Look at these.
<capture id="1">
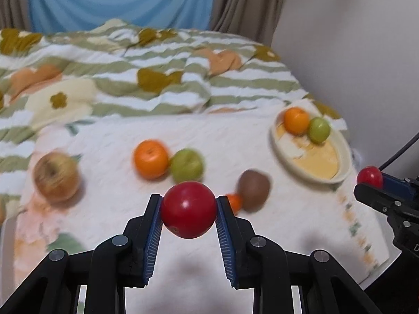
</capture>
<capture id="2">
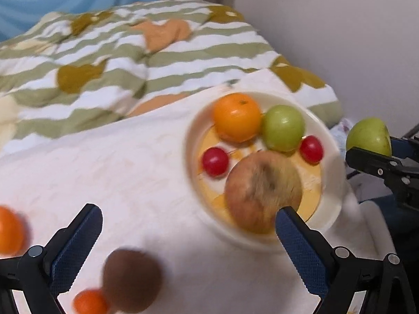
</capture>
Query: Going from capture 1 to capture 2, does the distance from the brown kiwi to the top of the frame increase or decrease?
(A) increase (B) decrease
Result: A
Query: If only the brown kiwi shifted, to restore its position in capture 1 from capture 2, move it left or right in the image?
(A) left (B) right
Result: B
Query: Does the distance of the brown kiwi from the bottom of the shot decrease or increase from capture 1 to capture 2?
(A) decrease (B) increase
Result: A
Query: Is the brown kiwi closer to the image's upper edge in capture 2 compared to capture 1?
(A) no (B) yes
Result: A
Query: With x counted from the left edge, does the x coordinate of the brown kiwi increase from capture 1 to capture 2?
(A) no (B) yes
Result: A
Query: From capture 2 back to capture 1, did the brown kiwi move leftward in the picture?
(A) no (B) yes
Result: A
